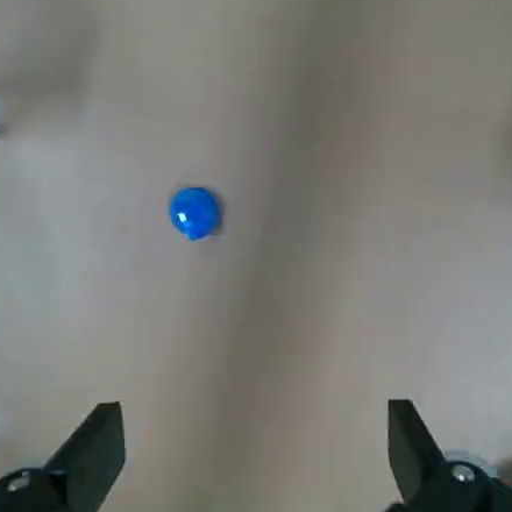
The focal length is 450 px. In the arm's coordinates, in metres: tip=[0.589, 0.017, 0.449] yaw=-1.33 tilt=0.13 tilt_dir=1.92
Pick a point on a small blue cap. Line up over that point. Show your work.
Small blue cap: at (194, 213)
Where the gripper would land: (321, 243)
Error right in the picture ≈ -0.158 m
Error up in the picture ≈ 0.042 m
Picture right, in the arm's axes = (cos(yaw), sin(yaw)) = (cos(-1.33), sin(-1.33)) = (0.238, -0.971)
Picture up, in the arm's axes = (-sin(yaw), cos(yaw)) = (0.971, 0.238)
Move = error right × picture right + error up × picture up = -0.158 × (0.238, -0.971) + 0.042 × (0.971, 0.238) = (0.003, 0.163) m
Goal = tip + move = (0.589, 0.017) + (0.003, 0.163) = (0.592, 0.180) m
Distance to move = √(0.003² + 0.163²) = 0.163 m
Already lined up (within 0.02 m)? 0.163 ≥ 0.02, so no
